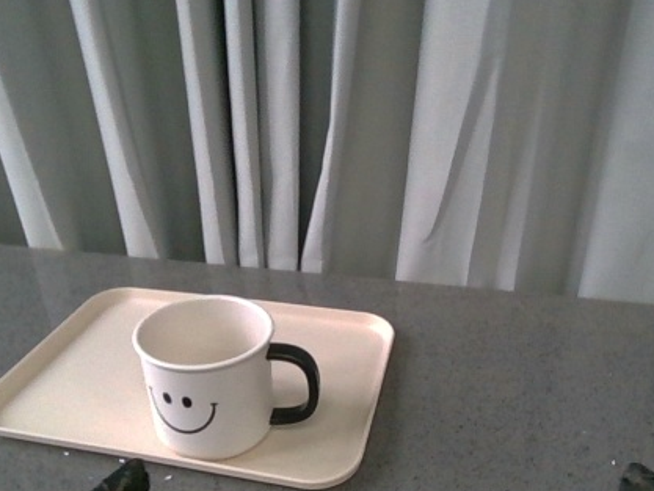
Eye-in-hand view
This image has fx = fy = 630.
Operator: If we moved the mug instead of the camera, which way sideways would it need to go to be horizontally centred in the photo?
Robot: Right.
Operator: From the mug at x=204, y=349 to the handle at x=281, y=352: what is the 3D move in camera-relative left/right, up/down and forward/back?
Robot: Right by 6.2 cm, then down by 0.1 cm, then back by 4.8 cm.
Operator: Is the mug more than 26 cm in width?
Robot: No.
